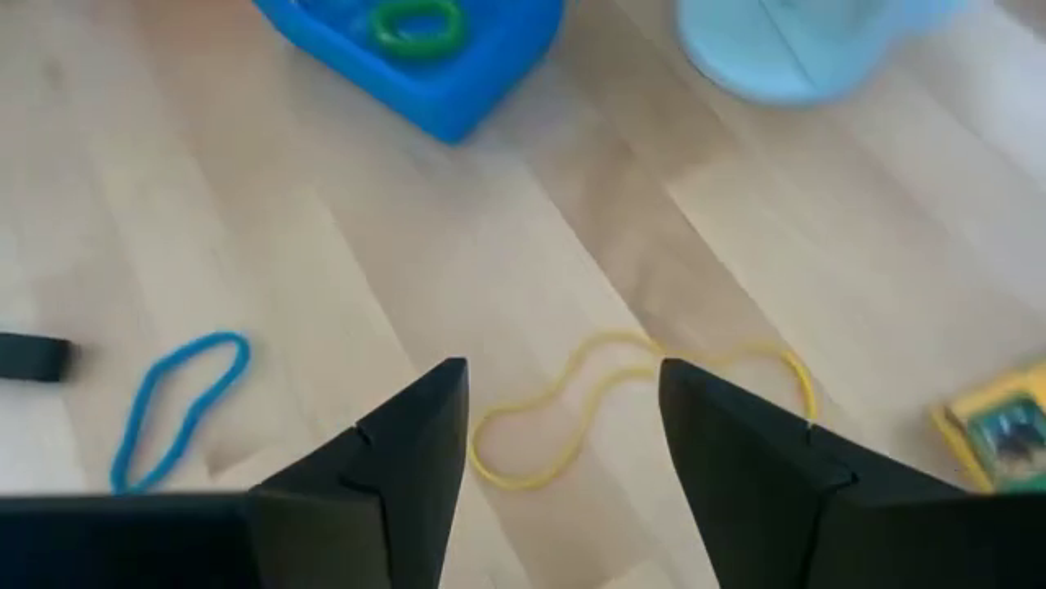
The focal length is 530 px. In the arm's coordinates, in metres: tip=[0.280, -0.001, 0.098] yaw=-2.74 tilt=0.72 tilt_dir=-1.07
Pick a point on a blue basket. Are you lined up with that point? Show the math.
Blue basket: at (445, 90)
Going straight down, the gripper lands at: (570, 432)
Gap right in the picture ≈ -0.046 m
Gap up in the picture ≈ 0.126 m
Picture right, in the arm's axes = (cos(yaw), sin(yaw)) = (cos(-2.74), sin(-2.74)) = (-0.920, -0.391)
Picture up, in the arm's axes = (-sin(yaw), cos(yaw)) = (0.391, -0.920)
Move = gap right × picture right + gap up × picture up = -0.046 × (-0.920, -0.391) + 0.126 × (0.391, -0.920) = (0.092, -0.098) m
Target = tip + move = (0.280, -0.001) + (0.092, -0.098) = (0.372, -0.099) m
Length of the move = √(0.092² + (-0.098)²) = 0.134 m
Lined up (within 0.02 m)? 0.134 ≥ 0.02, so no
